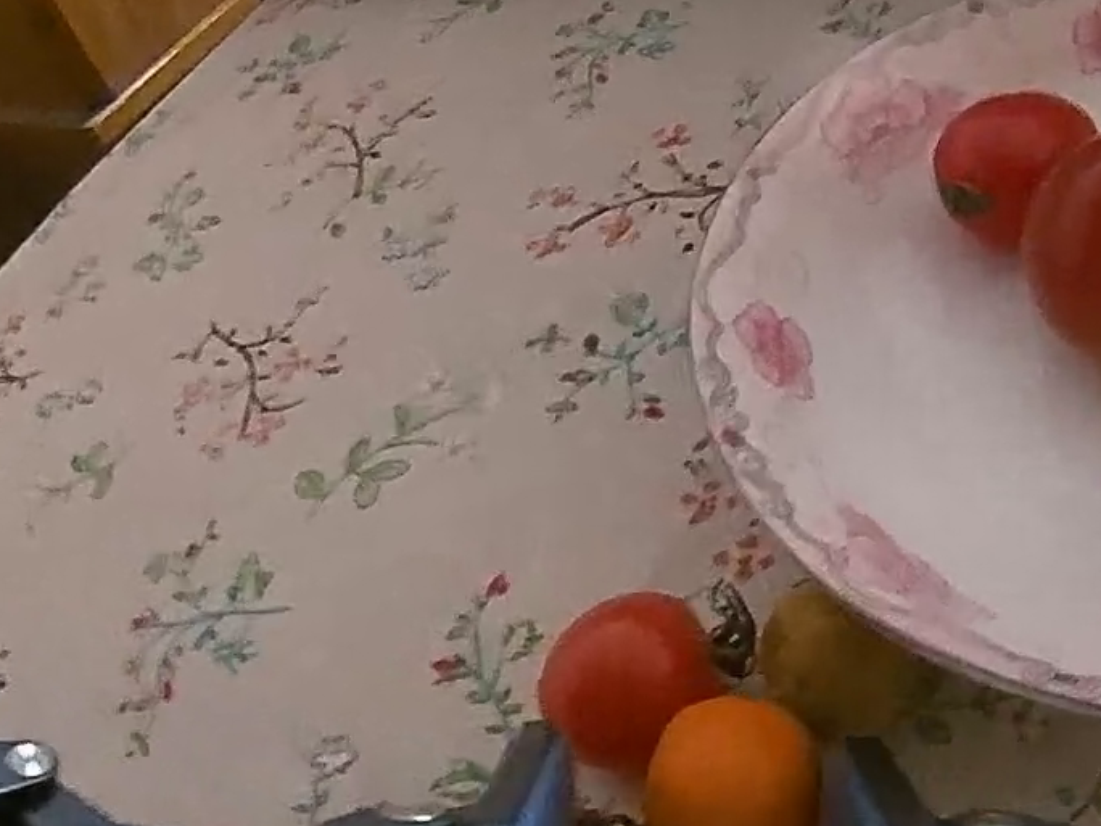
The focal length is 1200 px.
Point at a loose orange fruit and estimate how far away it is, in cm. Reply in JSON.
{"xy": [734, 809], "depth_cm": 13.3}
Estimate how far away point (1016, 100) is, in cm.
21.9
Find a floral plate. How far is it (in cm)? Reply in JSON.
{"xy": [766, 334], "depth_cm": 21.1}
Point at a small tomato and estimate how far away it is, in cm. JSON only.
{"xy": [1008, 165], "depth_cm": 21.4}
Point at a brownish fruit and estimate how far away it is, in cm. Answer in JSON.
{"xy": [839, 680], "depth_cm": 17.4}
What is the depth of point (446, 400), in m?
0.262
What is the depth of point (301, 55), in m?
0.393
